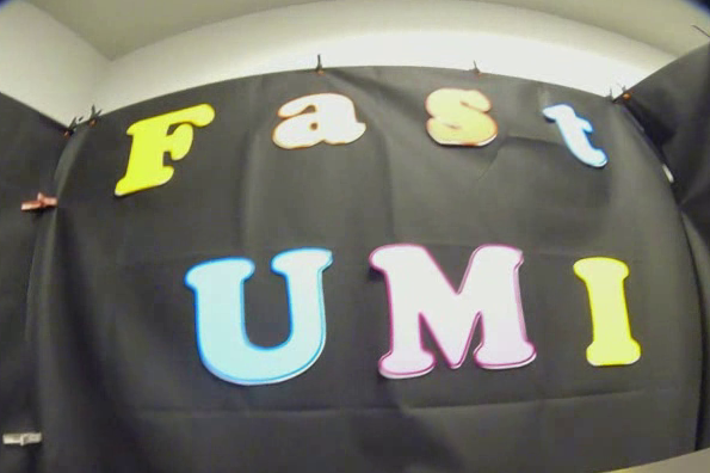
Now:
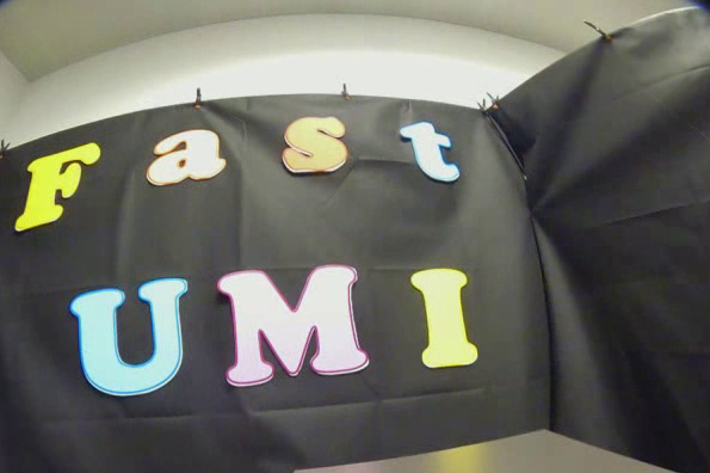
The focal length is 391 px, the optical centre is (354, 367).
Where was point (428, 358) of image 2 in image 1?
[592, 355]
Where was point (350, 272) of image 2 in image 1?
[515, 254]
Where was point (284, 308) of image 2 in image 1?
[447, 290]
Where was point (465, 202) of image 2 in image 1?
[617, 189]
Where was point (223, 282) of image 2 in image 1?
[376, 256]
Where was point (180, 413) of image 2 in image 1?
[318, 407]
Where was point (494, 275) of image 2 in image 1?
[652, 269]
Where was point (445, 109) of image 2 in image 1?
[578, 94]
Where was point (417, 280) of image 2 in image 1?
[579, 268]
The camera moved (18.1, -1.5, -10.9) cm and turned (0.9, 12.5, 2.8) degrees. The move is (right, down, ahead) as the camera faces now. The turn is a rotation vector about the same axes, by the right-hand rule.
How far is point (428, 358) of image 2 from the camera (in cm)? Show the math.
Same point in image 1: (592, 355)
Lens distortion: too large to triangulate
Depth by eye ≈ 100.0 cm
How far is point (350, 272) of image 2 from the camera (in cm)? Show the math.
Same point in image 1: (515, 254)
Lens distortion: too large to triangulate
Depth by eye ≈ 98.3 cm
